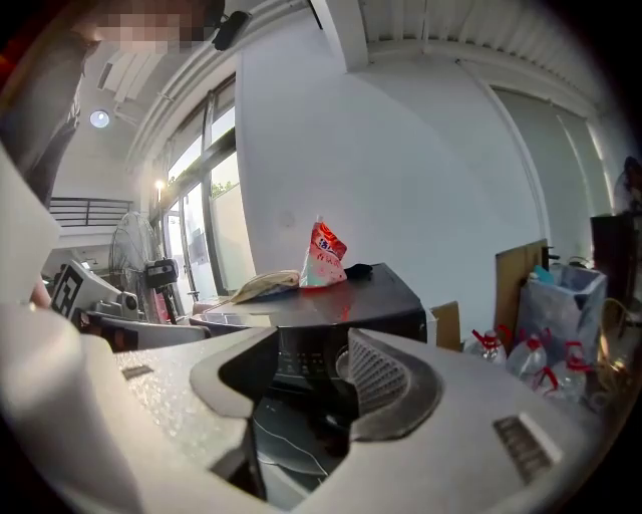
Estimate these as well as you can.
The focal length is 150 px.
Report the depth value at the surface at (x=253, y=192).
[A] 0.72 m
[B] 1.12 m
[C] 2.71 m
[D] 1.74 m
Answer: [B]
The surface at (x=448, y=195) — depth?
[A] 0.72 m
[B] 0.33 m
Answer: [A]
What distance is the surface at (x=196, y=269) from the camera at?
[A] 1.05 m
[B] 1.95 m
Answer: [B]
